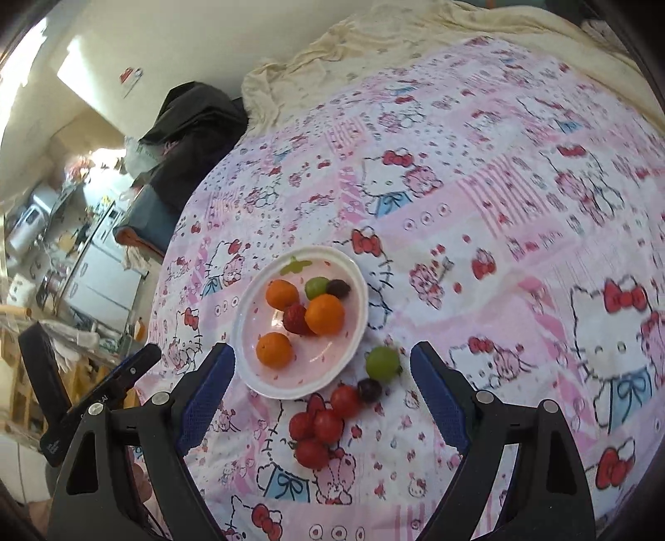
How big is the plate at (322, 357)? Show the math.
Real size: about 19.7 cm
Edges: (258, 393), (341, 251)
Size in pixels = sqrt((341 - 258)^2 + (393 - 251)^2) = 164 px
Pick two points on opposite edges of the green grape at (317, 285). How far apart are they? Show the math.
Real size: about 3.2 cm
Edges: (305, 292), (328, 280)
Size in pixels = sqrt((328 - 305)^2 + (292 - 280)^2) = 26 px
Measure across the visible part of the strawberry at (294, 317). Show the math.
Real size: about 3.6 cm
Edges: (291, 305), (299, 334)
Size in pixels = sqrt((299 - 291)^2 + (334 - 305)^2) = 30 px
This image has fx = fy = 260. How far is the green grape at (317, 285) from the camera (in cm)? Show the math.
Depth = focal length * real size / size in pixels = 260 * 3.2 / 26 = 32.0 cm
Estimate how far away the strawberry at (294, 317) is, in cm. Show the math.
Depth = focal length * real size / size in pixels = 260 * 3.6 / 30 = 31.2 cm
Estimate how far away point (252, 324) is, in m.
0.352
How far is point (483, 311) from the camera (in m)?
0.200
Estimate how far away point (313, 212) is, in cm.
39.6
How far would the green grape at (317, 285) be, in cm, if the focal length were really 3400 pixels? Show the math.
Depth = focal length * real size / size in pixels = 3400 * 3.2 / 26 = 418.5 cm
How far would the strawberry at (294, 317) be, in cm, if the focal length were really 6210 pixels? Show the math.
Depth = focal length * real size / size in pixels = 6210 * 3.6 / 30 = 745.2 cm
